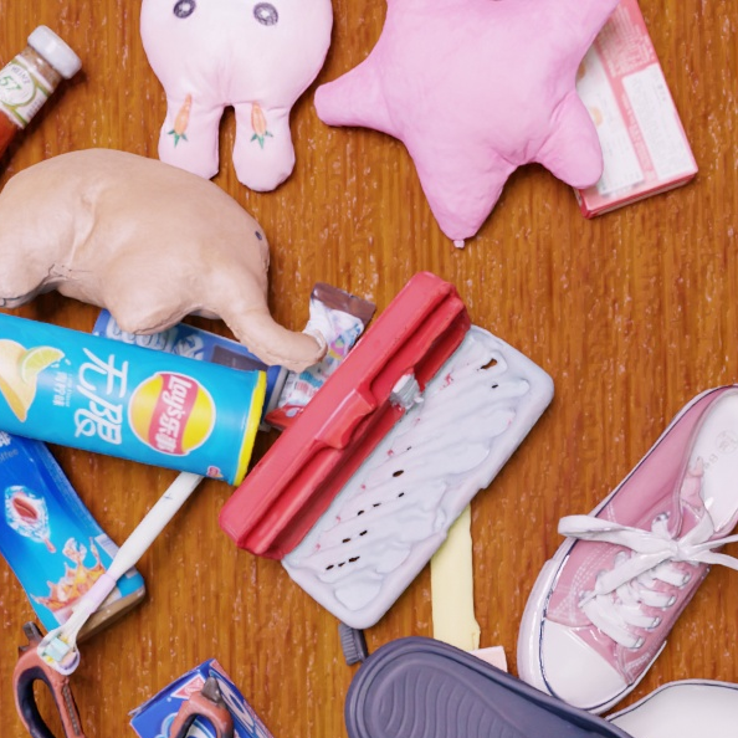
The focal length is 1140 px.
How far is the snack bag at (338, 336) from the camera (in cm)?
72.6
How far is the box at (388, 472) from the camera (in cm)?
68.5
